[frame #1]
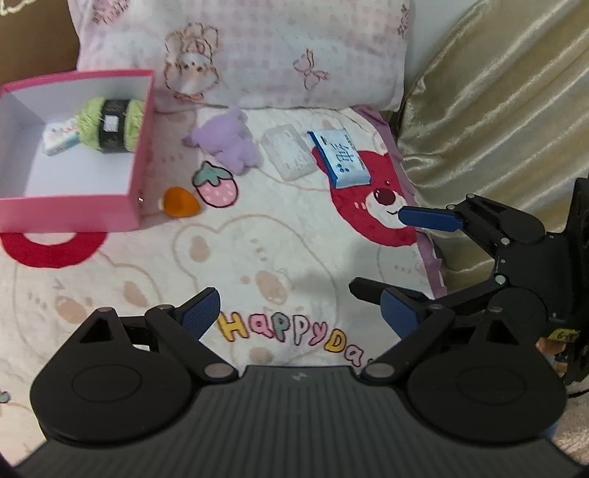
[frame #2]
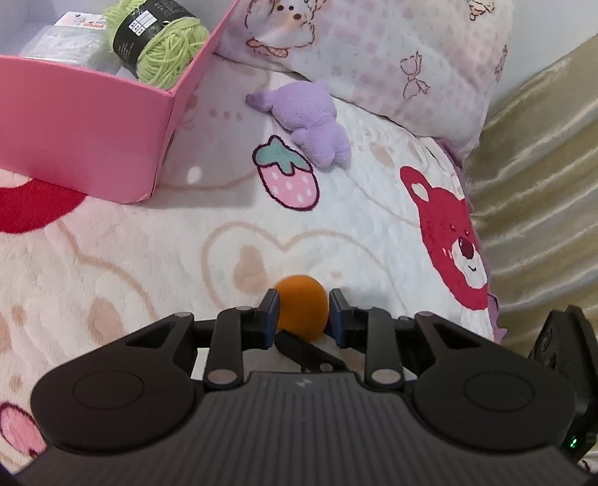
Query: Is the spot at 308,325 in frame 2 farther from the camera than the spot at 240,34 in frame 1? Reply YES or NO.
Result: NO
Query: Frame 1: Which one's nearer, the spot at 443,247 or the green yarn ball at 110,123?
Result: the green yarn ball at 110,123
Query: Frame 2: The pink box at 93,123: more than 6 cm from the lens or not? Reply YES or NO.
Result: YES
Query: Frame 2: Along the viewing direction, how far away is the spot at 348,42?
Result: 29.5 cm
